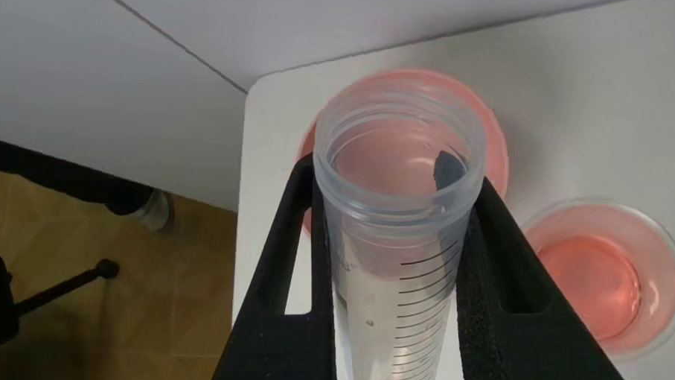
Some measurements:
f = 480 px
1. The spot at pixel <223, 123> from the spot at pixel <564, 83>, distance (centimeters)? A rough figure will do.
approximately 39 cm
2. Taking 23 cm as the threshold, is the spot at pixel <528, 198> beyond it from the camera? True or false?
true
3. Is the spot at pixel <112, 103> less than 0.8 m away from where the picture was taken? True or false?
true
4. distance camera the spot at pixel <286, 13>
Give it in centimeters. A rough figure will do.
approximately 37 cm
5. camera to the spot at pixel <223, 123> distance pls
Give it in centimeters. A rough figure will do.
approximately 60 cm
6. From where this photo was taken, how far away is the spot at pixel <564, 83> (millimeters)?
approximately 362 mm
